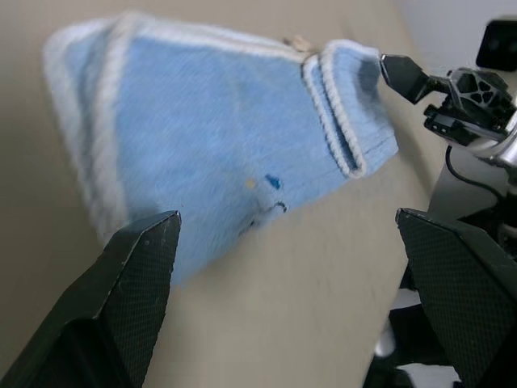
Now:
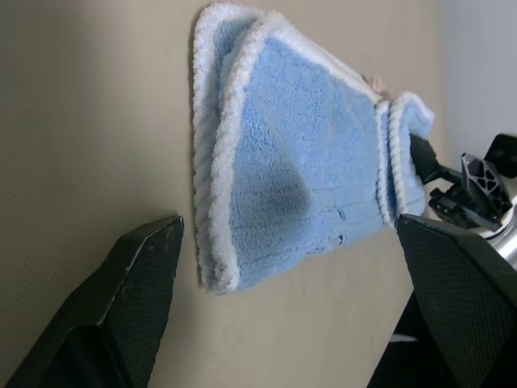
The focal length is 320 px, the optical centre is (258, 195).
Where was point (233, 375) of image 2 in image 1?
[201, 370]
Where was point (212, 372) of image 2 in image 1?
[170, 373]
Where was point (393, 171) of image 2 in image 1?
[339, 122]
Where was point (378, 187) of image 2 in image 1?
[329, 142]
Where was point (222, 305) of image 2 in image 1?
hidden
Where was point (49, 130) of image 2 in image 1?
out of view
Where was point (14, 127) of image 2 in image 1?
out of view
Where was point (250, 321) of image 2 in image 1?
[206, 313]
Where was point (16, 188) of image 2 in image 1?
out of view
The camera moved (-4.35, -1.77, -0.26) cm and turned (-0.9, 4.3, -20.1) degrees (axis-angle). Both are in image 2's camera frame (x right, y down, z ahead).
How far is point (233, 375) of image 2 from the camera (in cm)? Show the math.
Match in image 1: (201, 370)
Lens distortion: small
With the camera's turn undone = (201, 370) rotated by (0.9, -4.3, 20.1) degrees = (120, 333)
Parallax in x = 120 − 233 = -113 px
Pixels from centre = 120 − 258 = -138 px
Depth = (focal length × move right − pixels from centre × move ahead) / parallax = (320 × (-4.35) − (-138) × (-0.26)) / (-113) = (-1392 − 35.88) / (-113) = -1427.88 / (-113) = 12.6 cm
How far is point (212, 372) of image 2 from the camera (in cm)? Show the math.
Match in image 1: (170, 373)
Lens distortion: small
With the camera's turn undone = (170, 373) rotated by (0.9, -4.3, 20.1) degrees = (88, 326)
Parallax in x = 88 − 212 = -124 px
Pixels from centre = 88 − 258 = -170 px
Depth = (focal length × move right − pixels from centre × move ahead) / parallax = (320 × (-4.35) − (-170) × (-0.26)) / (-124) = (-1392 − 44.2) / (-124) = -1436.2 / (-124) = 11.6 cm
